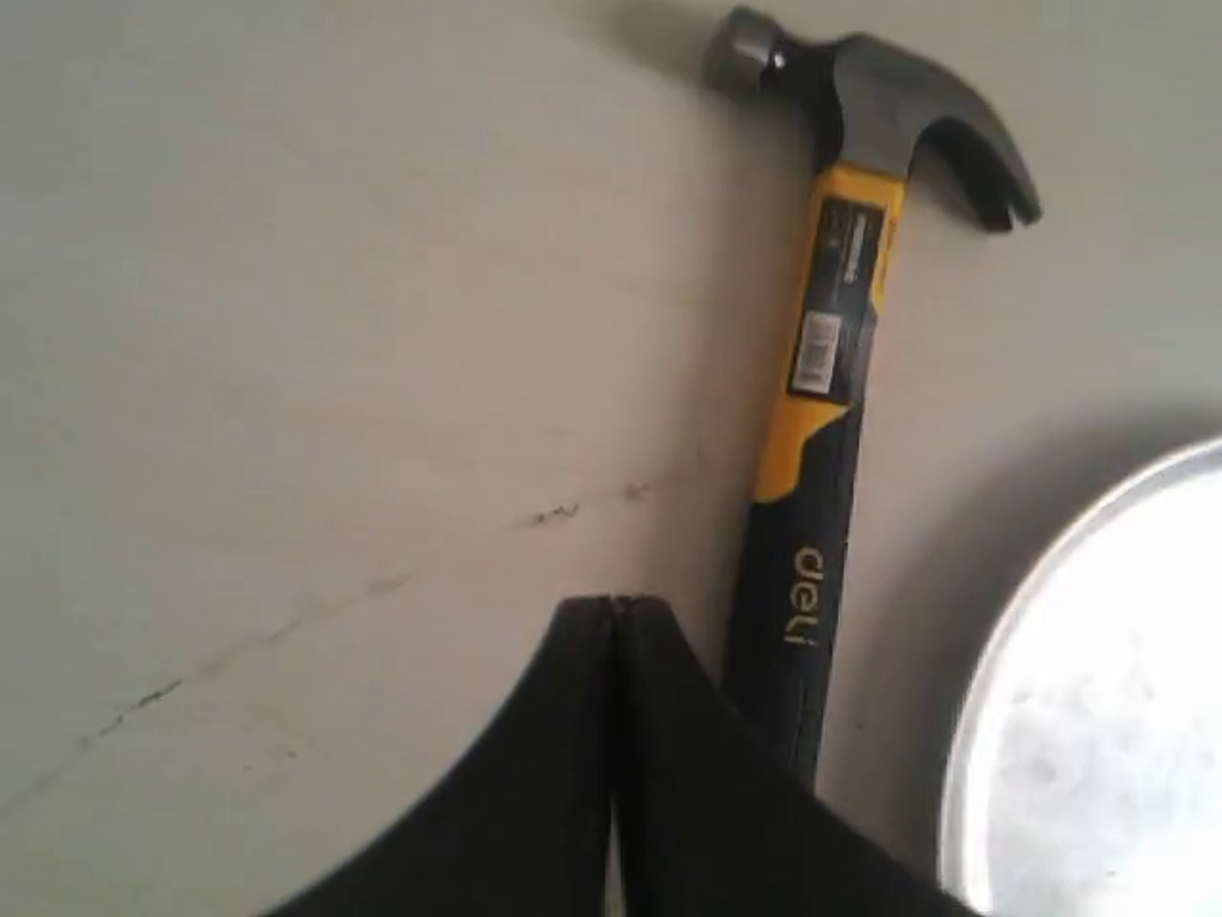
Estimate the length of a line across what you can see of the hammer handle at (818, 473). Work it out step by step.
Actual size ≈ 2.6 cm
Endpoints: (759, 465), (852, 479)
Size in the image = sqrt((852 - 759)^2 + (479 - 465)^2) = 94 px
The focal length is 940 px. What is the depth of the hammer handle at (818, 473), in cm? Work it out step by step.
Depth = focal length * actual size / size in the image = 940 * 2.6 / 94 = 26.0 cm
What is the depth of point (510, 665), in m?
0.261
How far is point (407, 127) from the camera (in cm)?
26.4
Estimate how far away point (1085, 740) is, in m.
0.296
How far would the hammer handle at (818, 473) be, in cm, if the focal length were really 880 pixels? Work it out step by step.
Depth = focal length * actual size / size in the image = 880 * 2.6 / 94 = 24.3 cm
